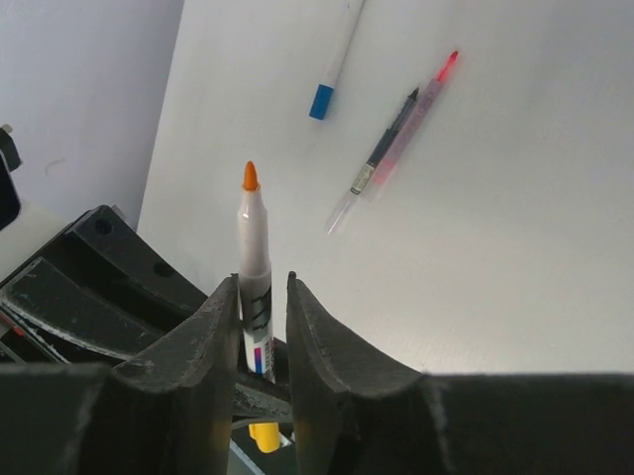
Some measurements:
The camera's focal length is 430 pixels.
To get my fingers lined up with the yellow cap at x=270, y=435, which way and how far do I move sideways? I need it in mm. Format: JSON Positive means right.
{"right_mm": 3}
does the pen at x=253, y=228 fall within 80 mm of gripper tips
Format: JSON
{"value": true}
